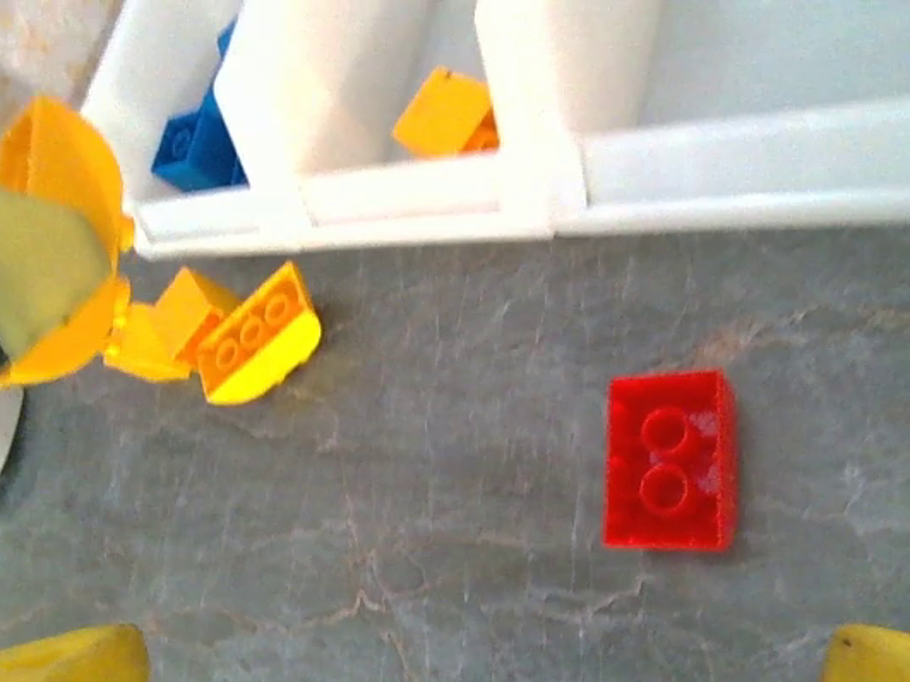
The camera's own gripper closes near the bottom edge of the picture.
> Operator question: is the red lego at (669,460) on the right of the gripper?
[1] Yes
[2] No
[1] Yes
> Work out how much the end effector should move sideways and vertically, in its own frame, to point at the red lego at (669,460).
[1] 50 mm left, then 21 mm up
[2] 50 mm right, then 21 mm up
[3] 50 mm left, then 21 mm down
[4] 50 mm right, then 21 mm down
[4] 50 mm right, then 21 mm down
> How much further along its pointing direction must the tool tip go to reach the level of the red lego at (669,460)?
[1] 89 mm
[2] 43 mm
[1] 89 mm
